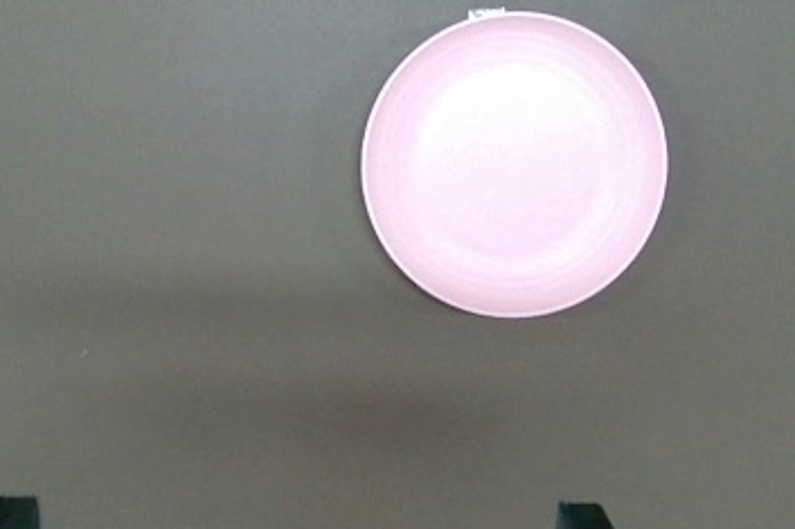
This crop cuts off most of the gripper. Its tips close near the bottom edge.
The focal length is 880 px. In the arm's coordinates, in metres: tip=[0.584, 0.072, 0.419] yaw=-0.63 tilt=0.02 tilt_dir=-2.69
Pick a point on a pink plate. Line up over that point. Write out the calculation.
Pink plate: at (514, 165)
Where the gripper would land: (348, 214)
Error right in the image: about 0.111 m
Error up in the image: about 0.030 m
Image right, in the arm's axes = (cos(yaw), sin(yaw)) = (cos(-0.63), sin(-0.63)) = (0.808, -0.589)
Image up, in the arm's axes = (-sin(yaw), cos(yaw)) = (0.589, 0.808)
Move = error right * image right + error up * image up = 0.111 * (0.808, -0.589) + 0.030 * (0.589, 0.808) = (0.107, -0.041) m
New position = tip + move = (0.584, 0.072) + (0.107, -0.041) = (0.691, 0.031) m
Distance to move = sqrt(0.107^2 + (-0.041)^2) = 0.115 m
Already lined up (within 0.02 m)? 0.115 >= 0.02, so no
